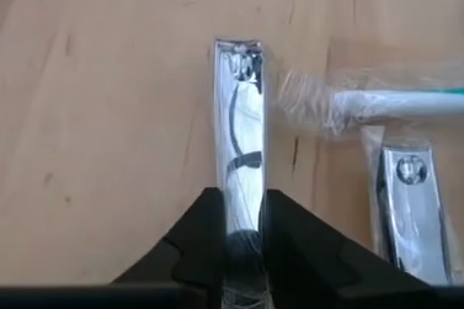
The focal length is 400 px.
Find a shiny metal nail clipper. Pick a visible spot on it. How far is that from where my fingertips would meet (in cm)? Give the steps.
Where the fingertips would meet: at (244, 211), depth ~ 11.0 cm
Shiny metal nail clipper: at (408, 191), depth ~ 10.6 cm
Forward = object depth - fingertip depth = 10.6 - 11.0 = -0.4 cm
Right of the fingertips ~ 4.3 cm
Down from the fingertips ~ -0.6 cm
Distance = sqrt(forward**2 + right**2 + down**2) = sqrt((-0.4)**2 + 4.3**2 + (-0.6)**2) = 4.4 cm
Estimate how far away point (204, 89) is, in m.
0.127
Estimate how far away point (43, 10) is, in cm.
13.5
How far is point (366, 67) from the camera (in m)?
0.135
